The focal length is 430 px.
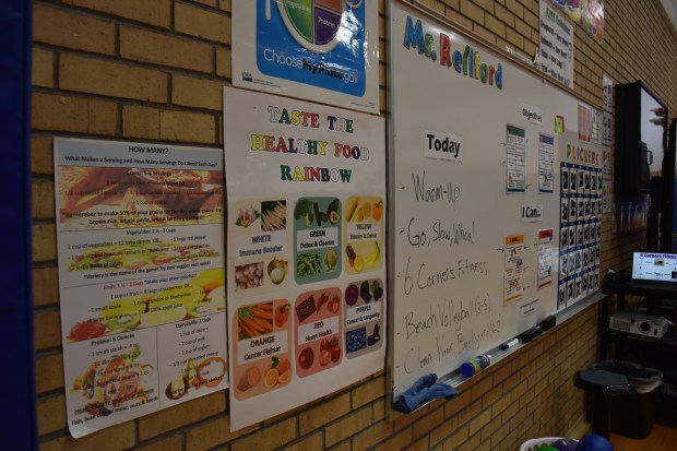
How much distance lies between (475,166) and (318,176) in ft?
2.95

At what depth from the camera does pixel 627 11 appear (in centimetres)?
389

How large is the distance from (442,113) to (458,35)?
1.16 feet

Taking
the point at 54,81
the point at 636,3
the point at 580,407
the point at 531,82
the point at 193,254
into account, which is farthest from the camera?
the point at 636,3

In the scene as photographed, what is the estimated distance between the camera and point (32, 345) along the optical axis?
0.63 m

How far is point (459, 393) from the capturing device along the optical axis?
71.6 inches

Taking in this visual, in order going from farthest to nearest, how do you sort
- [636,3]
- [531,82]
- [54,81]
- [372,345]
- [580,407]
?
[636,3] → [580,407] → [531,82] → [372,345] → [54,81]

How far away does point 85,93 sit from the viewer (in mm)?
822

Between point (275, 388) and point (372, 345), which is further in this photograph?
point (372, 345)

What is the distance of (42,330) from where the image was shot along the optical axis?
78 centimetres

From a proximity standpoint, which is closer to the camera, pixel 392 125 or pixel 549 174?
pixel 392 125

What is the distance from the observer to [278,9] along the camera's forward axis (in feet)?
3.61

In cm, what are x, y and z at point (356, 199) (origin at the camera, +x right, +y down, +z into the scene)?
(6, -8, 131)

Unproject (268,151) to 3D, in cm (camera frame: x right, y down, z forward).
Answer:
(-18, -19, 109)

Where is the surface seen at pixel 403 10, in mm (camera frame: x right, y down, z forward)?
(223, -738, 1459)

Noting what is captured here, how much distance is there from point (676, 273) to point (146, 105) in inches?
146

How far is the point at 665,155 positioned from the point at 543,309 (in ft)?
8.48

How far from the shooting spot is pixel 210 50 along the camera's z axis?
99 cm

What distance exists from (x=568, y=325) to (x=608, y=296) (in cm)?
89

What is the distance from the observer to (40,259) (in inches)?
30.7

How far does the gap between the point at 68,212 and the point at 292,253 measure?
539 millimetres

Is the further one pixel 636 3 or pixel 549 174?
pixel 636 3

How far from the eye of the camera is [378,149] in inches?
54.4
